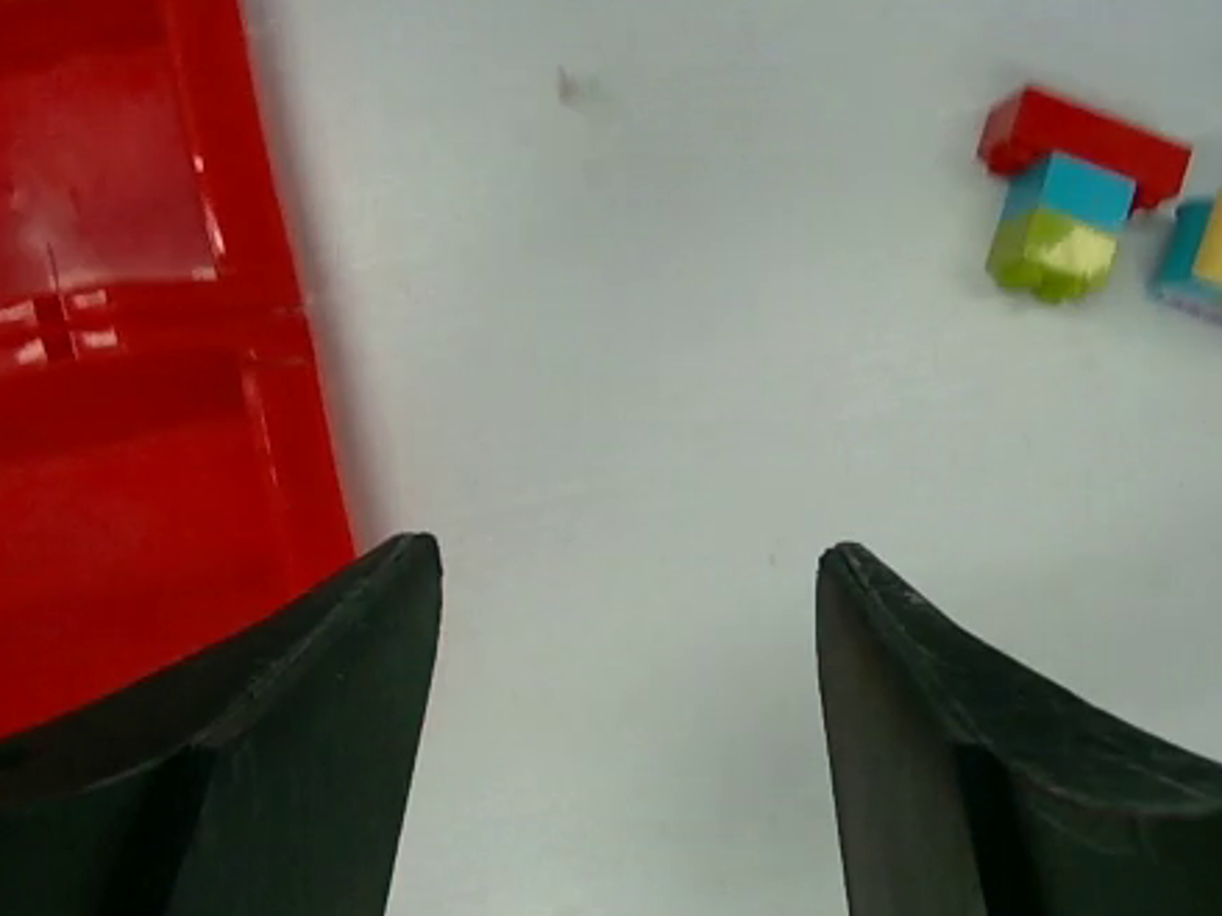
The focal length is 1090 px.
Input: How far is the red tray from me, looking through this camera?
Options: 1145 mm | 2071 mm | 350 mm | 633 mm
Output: 350 mm
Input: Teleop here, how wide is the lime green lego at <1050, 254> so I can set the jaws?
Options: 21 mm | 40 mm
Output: 40 mm
